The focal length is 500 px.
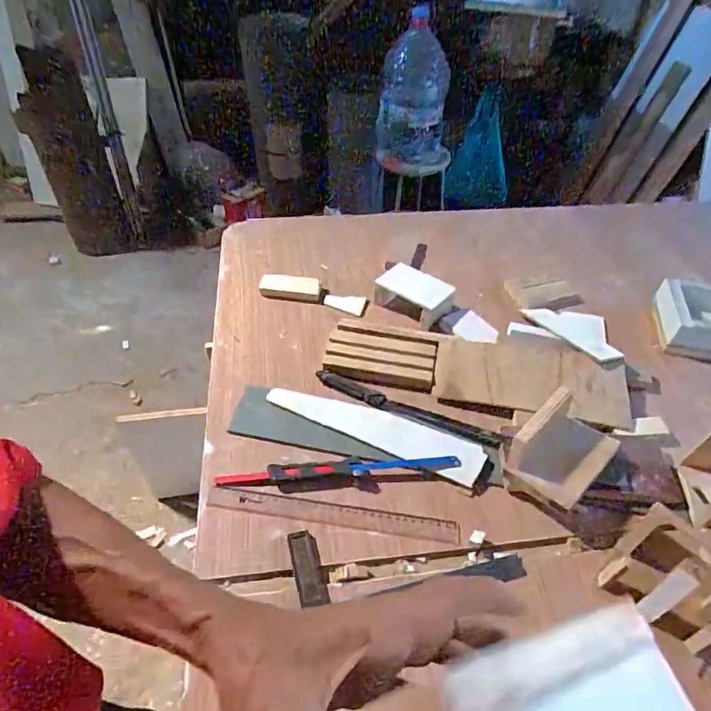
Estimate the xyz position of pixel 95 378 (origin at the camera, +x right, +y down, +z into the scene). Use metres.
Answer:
(-0.965, 0.085, 1.867)

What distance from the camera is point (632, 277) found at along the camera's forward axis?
3.274 ft

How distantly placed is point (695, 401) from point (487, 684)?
0.79 m

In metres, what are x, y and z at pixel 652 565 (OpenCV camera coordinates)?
(0.326, 0.230, 0.545)

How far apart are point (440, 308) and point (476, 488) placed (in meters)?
0.33

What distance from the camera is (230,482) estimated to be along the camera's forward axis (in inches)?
24.92

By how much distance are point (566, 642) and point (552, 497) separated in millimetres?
433

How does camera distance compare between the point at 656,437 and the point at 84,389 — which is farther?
the point at 84,389

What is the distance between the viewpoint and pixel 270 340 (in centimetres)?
81.8

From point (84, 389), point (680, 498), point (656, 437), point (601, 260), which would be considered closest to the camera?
point (680, 498)

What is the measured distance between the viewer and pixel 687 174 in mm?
2113

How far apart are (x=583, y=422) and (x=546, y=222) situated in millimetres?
539

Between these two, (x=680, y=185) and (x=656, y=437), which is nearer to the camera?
(x=656, y=437)

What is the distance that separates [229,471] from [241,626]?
40.8 cm

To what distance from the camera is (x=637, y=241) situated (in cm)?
101.4

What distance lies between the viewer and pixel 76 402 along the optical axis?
180.2 centimetres

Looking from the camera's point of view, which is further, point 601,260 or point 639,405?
point 601,260

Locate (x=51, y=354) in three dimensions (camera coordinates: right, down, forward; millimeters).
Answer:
(-1173, -4, 1944)

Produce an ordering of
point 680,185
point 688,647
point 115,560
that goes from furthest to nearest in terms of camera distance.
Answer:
point 680,185 → point 688,647 → point 115,560

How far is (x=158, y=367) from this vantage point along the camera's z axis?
1.85 metres

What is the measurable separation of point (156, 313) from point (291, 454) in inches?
59.22

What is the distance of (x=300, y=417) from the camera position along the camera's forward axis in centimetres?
70.4

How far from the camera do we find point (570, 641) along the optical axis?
0.597 feet
